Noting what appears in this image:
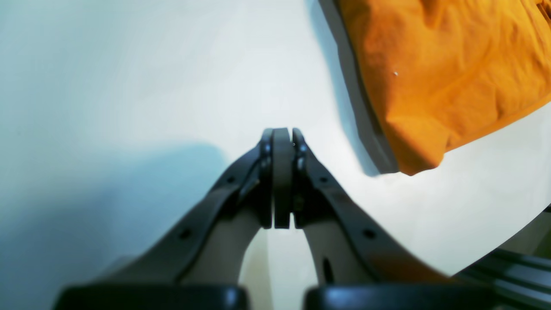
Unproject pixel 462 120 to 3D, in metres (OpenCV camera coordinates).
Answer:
(0.148, -0.030, 0.188)

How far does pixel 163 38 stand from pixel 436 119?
0.203 metres

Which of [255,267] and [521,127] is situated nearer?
[255,267]

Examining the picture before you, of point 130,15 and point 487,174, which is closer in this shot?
point 130,15

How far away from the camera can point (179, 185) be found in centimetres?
13.8

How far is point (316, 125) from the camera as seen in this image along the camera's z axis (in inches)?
6.47

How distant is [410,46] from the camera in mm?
163

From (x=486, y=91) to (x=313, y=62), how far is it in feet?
0.502

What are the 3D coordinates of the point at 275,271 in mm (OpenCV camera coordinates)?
(-3, 75, 155)

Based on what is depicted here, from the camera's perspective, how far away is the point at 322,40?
17.0 cm

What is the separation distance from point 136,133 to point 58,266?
0.082m

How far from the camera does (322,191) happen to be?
7.7 cm

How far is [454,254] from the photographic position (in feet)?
0.605

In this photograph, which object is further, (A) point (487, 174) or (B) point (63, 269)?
(A) point (487, 174)

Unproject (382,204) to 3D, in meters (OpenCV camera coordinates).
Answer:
(0.076, 0.035, 0.173)

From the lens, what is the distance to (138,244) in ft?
0.431

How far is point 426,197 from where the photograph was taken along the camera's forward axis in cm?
18.4

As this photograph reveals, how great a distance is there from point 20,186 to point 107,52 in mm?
87

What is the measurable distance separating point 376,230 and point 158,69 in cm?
14.6

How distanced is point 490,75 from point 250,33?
0.205 m

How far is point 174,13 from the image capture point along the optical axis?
0.145 metres
